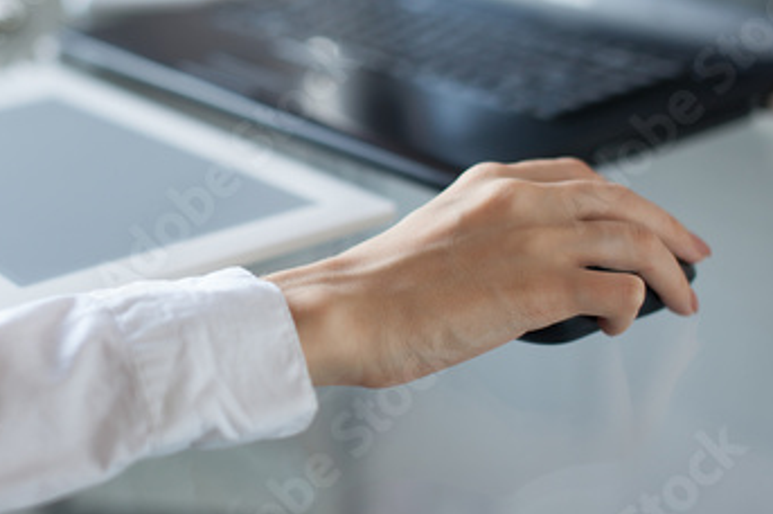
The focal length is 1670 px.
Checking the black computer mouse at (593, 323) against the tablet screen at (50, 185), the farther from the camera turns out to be the tablet screen.
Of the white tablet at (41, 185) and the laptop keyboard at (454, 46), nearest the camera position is the white tablet.
